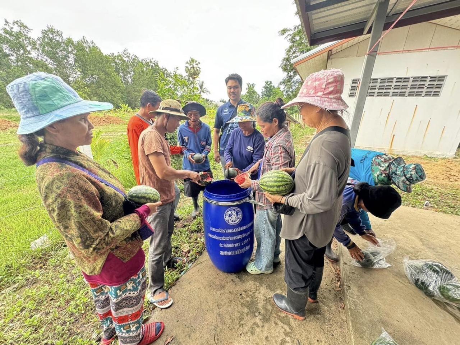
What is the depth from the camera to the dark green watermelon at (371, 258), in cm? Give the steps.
Edges: (357, 262), (380, 252)
Actual span parallel to the image plane ≈ 32.3 cm
Span in pixels = √((380 - 357)² + (262 - 252)²) = 25 px
Focal length ≈ 190 px
Distance = focal length · actual span / span in pixels = 190 · 32.3 / 25 = 245.5 cm
